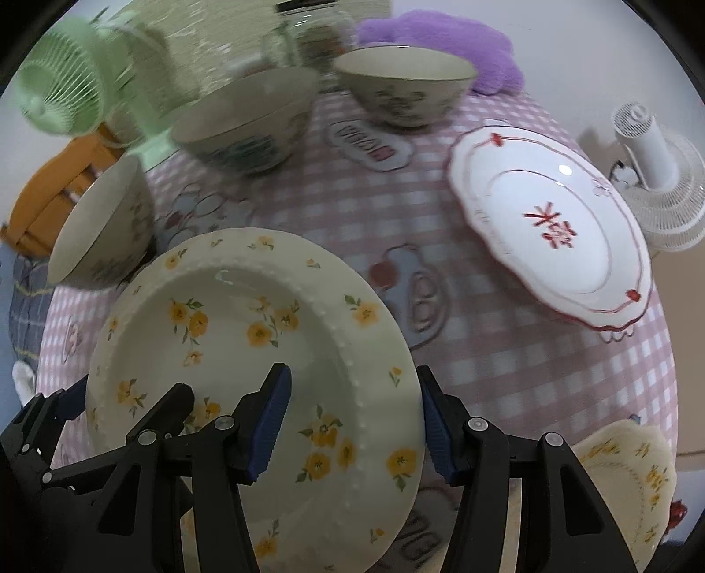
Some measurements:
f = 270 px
- Nearer to camera: the red-trimmed plate near (x=550, y=229), or the spot at (x=226, y=115)?
- The red-trimmed plate near (x=550, y=229)
- Estimate the true distance between the spot at (x=354, y=153) and the red-trimmed plate near (x=550, y=229).
- 166mm
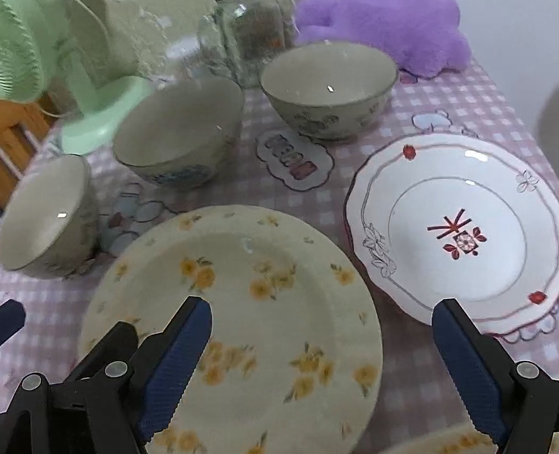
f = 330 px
- Nearer to camera: the red motif near (x=461, y=234), or the spot at (x=204, y=204)?
- The red motif near (x=461, y=234)
- Estimate the true distance between the spot at (x=189, y=153) and the red motif near (x=461, y=234).
- 214mm
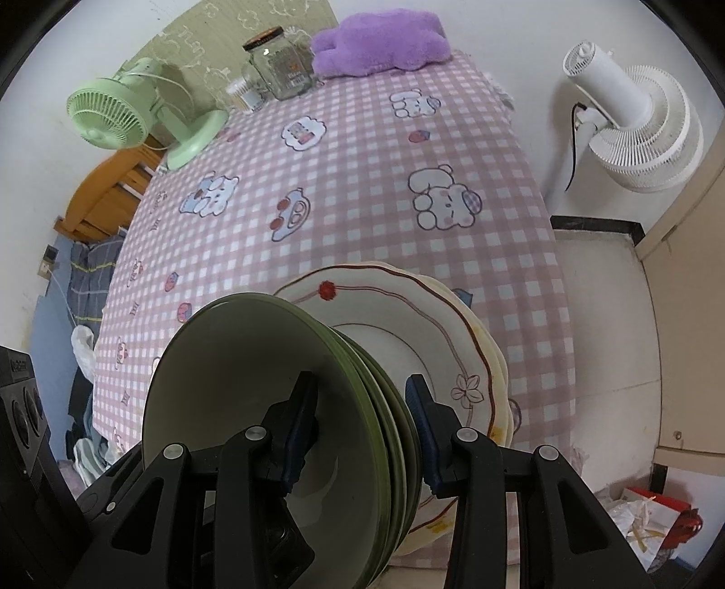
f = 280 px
- Nearer to camera: the spot at (x=233, y=242), or the spot at (x=289, y=461)?
- The spot at (x=289, y=461)
- Estimate the true distance between the spot at (x=289, y=461) and the spot at (x=548, y=387).
- 186mm
